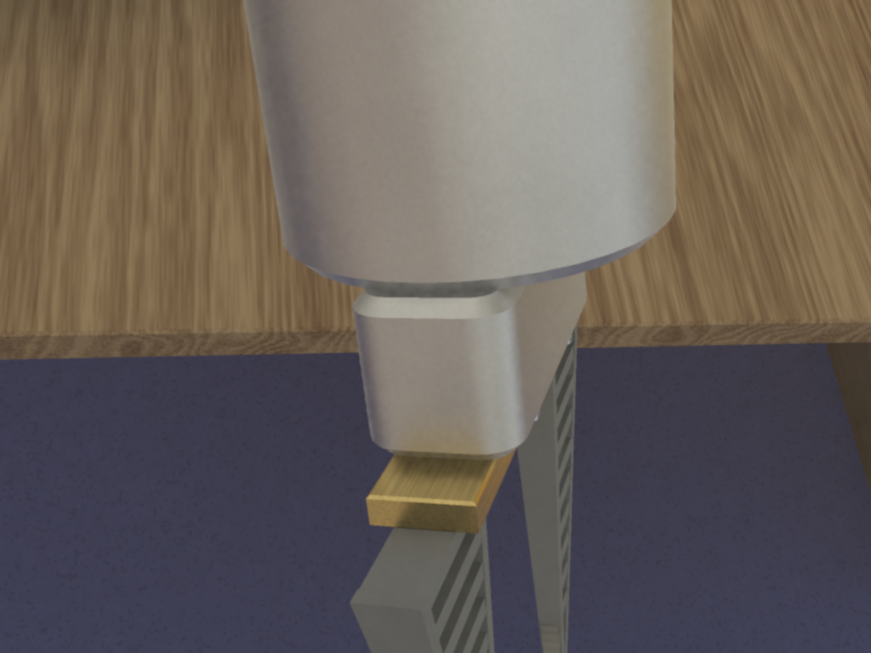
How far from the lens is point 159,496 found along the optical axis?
1271 mm

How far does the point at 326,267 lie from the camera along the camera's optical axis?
0.605 ft

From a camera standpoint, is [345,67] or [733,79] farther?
[733,79]

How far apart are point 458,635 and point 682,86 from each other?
23.23 inches

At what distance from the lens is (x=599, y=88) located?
0.168 m

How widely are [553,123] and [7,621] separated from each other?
1.171 metres

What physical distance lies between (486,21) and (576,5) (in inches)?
0.55

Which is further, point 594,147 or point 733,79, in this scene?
point 733,79

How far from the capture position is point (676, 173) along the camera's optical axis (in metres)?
0.677

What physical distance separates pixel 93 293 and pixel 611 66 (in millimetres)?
456

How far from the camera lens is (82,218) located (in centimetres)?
59.6

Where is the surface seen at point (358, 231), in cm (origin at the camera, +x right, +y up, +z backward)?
(-1.2, 1.5, -17.7)

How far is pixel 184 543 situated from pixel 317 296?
738 mm

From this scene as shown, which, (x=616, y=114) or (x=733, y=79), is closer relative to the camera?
(x=616, y=114)

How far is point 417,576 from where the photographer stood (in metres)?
0.168

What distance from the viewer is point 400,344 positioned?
0.588 ft

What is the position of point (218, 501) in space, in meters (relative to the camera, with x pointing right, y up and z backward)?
(-0.251, -0.202, -1.279)

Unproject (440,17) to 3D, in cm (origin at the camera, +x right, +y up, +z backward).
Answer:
(0.1, 4.4, -15.9)

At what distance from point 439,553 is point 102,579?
1.133 m

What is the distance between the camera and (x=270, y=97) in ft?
0.597

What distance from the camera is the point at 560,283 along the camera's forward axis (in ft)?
0.700
